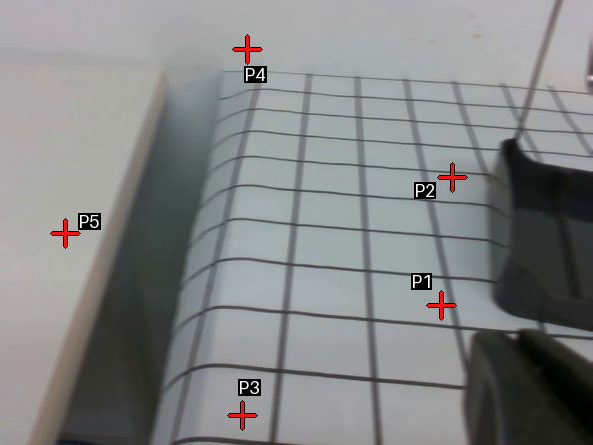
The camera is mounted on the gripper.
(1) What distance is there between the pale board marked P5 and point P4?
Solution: They're about 31.7 centimetres apart.
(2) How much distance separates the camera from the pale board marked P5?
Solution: Approximately 41.4 centimetres.
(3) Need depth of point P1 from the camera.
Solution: Around 35.8 centimetres.
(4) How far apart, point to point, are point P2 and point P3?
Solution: Estimated: 28.4 centimetres.
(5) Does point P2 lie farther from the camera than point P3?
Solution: Yes
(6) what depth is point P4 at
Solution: Roughly 62.6 centimetres.
